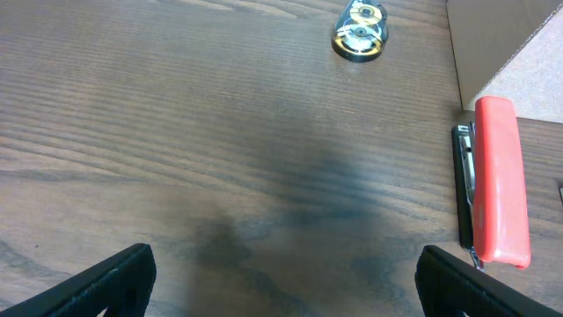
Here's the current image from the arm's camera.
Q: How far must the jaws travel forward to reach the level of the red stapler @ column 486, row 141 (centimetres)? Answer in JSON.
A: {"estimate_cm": 8.4}
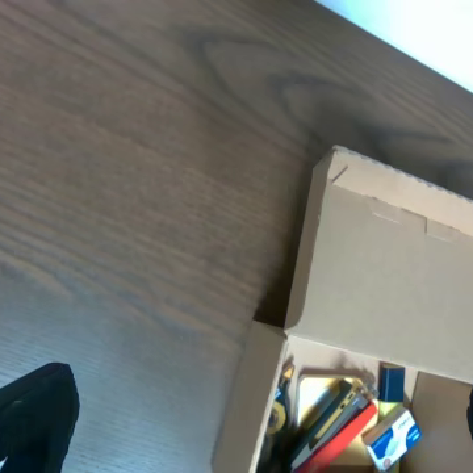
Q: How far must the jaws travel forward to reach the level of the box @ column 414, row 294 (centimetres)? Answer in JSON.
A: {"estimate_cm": 21.9}
